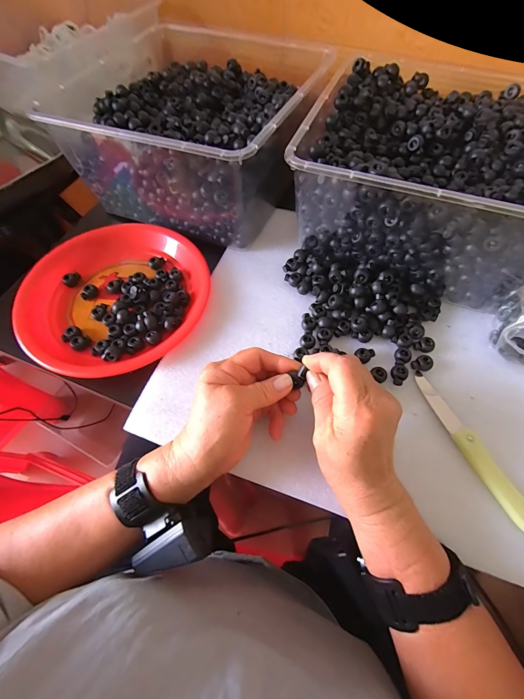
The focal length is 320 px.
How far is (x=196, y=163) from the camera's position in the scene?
37.1 centimetres

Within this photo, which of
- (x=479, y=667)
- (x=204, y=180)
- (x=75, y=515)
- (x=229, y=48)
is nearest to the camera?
(x=479, y=667)

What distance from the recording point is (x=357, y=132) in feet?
1.314

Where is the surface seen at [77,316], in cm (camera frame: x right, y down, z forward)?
(-23.2, -4.2, 39.9)

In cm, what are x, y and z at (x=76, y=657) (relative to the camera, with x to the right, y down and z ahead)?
(-10.6, 17.6, 18.2)

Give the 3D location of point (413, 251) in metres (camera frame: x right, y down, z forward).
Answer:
(0.166, -0.107, 0.349)

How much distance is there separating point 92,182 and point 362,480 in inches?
19.84

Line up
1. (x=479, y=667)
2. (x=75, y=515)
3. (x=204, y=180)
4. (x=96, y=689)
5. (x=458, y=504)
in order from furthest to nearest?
1. (x=204, y=180)
2. (x=458, y=504)
3. (x=75, y=515)
4. (x=479, y=667)
5. (x=96, y=689)

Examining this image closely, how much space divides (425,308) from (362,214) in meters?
0.139

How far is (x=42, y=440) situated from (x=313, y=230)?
1047 millimetres

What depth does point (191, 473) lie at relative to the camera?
259 mm

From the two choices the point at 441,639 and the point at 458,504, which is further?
the point at 458,504

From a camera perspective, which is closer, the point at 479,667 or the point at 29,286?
the point at 479,667

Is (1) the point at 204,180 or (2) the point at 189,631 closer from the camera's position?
(2) the point at 189,631

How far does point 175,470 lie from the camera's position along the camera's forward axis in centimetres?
25.9

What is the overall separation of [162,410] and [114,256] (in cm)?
25.6

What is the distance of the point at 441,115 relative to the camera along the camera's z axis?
392 mm

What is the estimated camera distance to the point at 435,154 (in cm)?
38.9

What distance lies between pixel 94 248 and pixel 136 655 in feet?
1.444

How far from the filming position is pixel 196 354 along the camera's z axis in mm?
360

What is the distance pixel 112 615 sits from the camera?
0.214 metres

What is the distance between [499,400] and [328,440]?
221 mm

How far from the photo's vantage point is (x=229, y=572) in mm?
342
